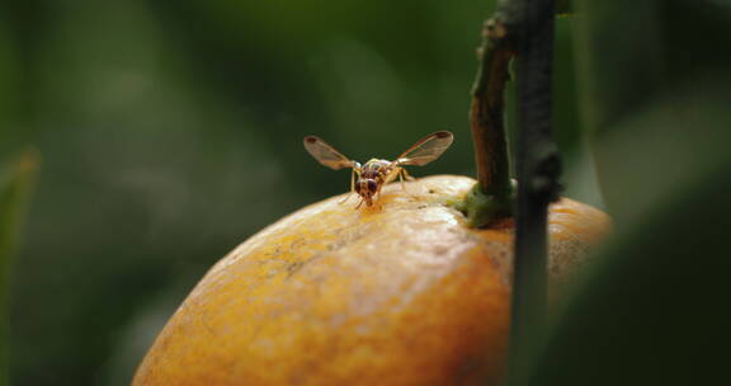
So which is further, the green stem on fruit or the fruit fly?
Answer:
fruit fly
Which is closest to the camera between the surface at (x=708, y=277) and the surface at (x=495, y=266)?
Answer:
surface at (x=708, y=277)
Estimate how far from the lens the surface at (x=421, y=299) is. (Unit: cm) Digits only.
Answer:
8.5
